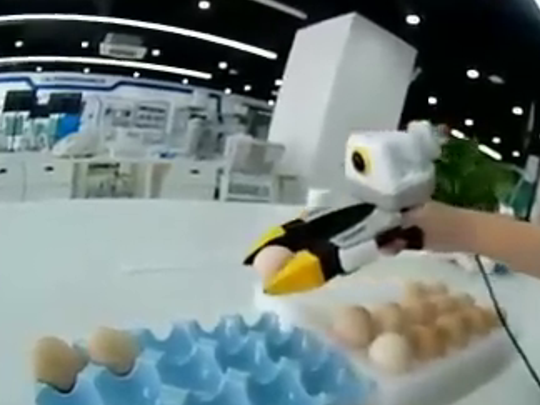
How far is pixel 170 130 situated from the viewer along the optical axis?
270.69 inches

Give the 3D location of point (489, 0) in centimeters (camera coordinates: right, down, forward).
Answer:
(177.2, -205.5, 249.5)

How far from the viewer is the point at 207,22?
480.0 cm

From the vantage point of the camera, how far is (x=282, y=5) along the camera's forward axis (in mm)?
3843

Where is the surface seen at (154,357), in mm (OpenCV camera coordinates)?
(-91, 103, 231)

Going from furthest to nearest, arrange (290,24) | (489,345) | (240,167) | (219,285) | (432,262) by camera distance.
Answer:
(290,24), (240,167), (432,262), (219,285), (489,345)

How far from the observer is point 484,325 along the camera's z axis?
335 millimetres

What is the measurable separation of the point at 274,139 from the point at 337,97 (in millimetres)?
948

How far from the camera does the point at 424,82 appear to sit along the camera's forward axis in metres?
4.66

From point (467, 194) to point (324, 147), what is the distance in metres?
2.75

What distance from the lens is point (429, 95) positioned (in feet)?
16.39

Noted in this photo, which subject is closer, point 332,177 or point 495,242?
point 495,242

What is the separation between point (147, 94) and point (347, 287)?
23.914ft

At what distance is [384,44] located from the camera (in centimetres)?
353.2

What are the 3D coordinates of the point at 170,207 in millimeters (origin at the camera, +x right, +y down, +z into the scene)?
(-279, 3, 967)

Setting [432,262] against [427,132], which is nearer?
[427,132]

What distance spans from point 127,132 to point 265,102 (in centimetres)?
369.9

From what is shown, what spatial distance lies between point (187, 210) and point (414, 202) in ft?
2.42

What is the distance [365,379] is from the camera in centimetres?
24.3

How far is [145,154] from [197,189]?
73.4 cm

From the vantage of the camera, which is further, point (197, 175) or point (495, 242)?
point (197, 175)

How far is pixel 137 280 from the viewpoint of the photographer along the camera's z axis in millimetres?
463

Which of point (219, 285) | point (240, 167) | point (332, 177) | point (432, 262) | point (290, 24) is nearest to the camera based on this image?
point (219, 285)
